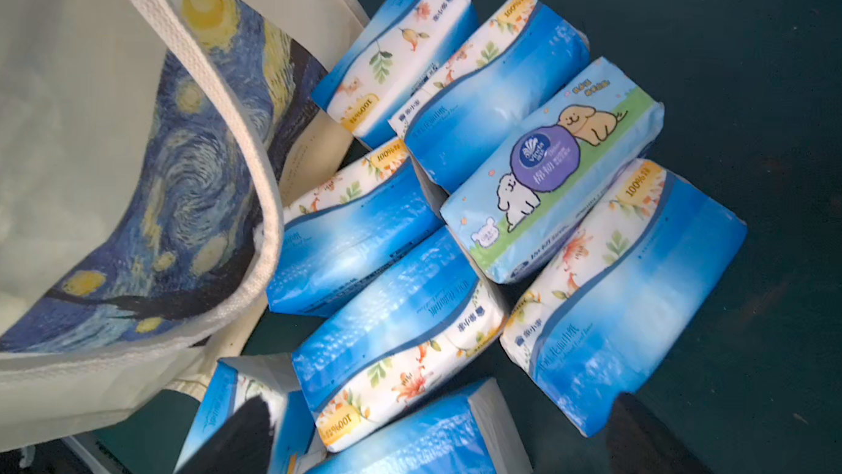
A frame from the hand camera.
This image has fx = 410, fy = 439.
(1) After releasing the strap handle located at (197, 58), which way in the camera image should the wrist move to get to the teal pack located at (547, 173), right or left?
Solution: right
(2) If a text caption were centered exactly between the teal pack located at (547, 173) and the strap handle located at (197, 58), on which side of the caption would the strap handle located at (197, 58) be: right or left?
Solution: left
